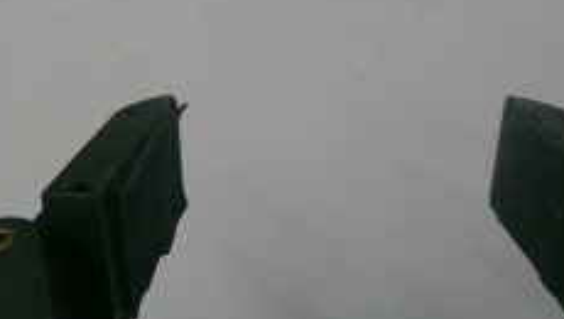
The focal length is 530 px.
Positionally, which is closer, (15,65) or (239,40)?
(239,40)

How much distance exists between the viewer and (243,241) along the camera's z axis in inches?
6.98

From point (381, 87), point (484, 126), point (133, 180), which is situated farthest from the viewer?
point (381, 87)

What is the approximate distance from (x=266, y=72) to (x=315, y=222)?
81 millimetres

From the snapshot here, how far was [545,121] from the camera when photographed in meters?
0.09

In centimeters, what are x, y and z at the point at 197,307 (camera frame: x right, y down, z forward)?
(-2.6, 4.5, 16.6)

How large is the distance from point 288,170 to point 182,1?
137mm

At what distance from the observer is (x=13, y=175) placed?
22.1 cm

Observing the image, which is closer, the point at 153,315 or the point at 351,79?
the point at 153,315

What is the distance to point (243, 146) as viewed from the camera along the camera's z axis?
20.5 centimetres

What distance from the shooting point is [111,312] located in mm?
77

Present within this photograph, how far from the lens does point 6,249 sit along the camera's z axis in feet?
0.23

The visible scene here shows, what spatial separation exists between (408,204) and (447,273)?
0.03 metres

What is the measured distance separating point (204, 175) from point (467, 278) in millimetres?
98

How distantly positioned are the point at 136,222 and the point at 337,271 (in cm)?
9.4

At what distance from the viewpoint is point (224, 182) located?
19.5 cm

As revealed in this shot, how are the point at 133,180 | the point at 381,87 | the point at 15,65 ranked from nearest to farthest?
the point at 133,180, the point at 381,87, the point at 15,65

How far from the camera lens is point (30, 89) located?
0.844 feet

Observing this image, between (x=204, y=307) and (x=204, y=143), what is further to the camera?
(x=204, y=143)

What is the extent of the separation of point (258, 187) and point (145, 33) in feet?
0.41

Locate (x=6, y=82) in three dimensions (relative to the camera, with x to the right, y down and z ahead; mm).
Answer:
(-137, -39, 265)

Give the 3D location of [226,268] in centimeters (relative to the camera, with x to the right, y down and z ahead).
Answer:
(-1.7, 3.4, 17.2)

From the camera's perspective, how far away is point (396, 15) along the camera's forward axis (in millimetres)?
237
